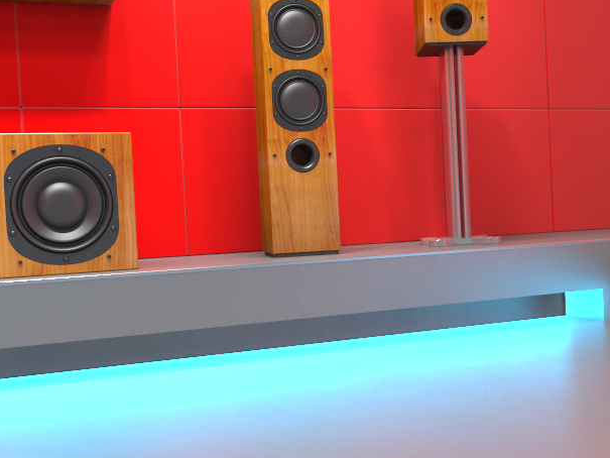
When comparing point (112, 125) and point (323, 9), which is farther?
point (112, 125)

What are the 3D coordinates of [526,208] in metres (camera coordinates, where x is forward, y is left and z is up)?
(3.54, -0.89, 0.08)

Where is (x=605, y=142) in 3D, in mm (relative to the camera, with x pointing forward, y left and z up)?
(3674, -1258, 362)

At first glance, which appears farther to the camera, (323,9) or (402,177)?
(402,177)

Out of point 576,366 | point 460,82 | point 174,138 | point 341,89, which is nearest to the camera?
point 576,366

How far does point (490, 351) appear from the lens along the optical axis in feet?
7.43

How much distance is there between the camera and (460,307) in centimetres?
276

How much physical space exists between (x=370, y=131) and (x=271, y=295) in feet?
3.77

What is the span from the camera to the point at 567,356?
2.12 meters

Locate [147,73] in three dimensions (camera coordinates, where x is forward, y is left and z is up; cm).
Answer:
(301, 52, 52)

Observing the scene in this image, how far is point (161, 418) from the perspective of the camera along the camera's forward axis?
1726 millimetres

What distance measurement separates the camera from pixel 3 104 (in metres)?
2.86

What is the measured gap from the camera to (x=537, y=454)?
4.32 feet

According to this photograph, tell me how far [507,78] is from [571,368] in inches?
70.8

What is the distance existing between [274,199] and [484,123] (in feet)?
3.93

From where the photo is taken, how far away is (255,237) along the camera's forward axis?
3.14 m

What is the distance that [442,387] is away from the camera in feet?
6.05

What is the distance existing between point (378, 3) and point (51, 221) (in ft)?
5.16

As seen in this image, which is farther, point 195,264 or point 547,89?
point 547,89

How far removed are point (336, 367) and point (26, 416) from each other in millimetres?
716

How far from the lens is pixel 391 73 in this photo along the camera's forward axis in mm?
3327

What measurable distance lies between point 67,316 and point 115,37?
1170mm

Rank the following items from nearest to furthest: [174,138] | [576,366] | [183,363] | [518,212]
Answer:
[576,366]
[183,363]
[174,138]
[518,212]
